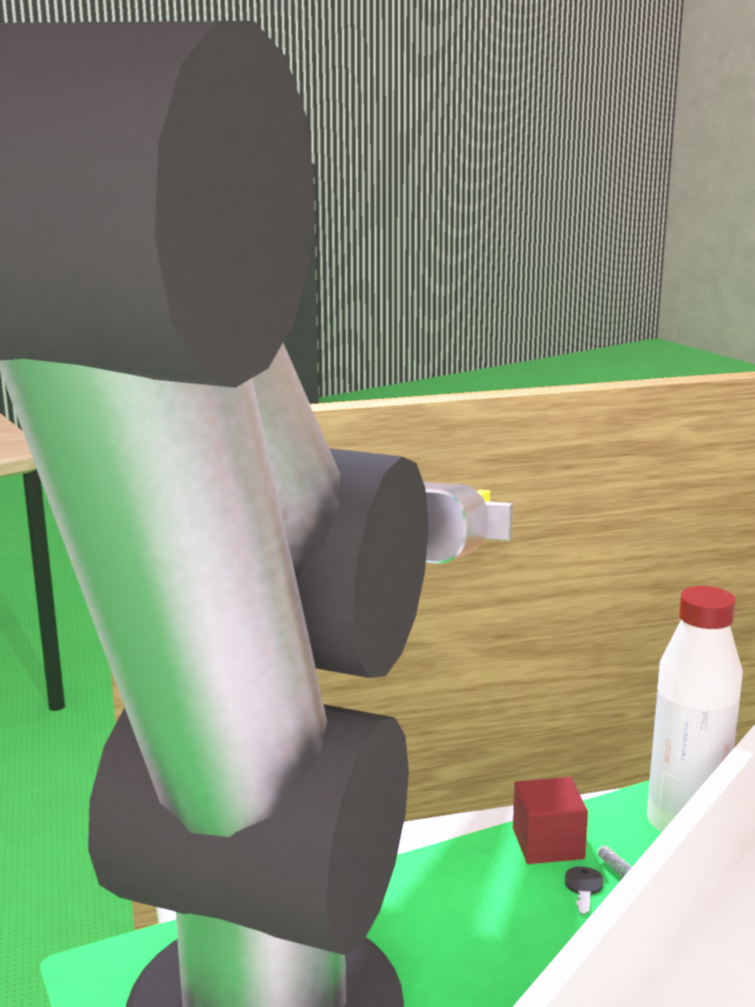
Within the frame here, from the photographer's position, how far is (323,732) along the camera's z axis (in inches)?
19.45

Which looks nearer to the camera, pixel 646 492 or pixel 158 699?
pixel 158 699

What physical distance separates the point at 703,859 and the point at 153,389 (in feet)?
1.412

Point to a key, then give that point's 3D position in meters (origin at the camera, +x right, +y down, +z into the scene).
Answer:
[583, 885], at (0.114, 0.212, 0.686)

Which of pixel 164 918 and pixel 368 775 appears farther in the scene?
pixel 164 918

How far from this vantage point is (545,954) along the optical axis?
2.098 feet

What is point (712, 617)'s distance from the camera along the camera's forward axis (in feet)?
2.250

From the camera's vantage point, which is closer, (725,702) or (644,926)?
(644,926)

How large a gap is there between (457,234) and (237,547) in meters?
3.723

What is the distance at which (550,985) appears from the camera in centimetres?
51.4

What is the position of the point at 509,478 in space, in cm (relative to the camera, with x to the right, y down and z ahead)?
(11.6, -2.2, 108.5)

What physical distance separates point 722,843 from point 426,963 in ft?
0.562

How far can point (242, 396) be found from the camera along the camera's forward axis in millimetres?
383

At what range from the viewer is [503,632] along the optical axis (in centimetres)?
113.9

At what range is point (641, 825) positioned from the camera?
0.743 meters

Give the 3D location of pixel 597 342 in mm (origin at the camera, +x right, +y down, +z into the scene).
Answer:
(795, -582, 4482)

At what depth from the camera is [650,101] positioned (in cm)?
427.9

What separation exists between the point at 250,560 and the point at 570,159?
13.112 feet
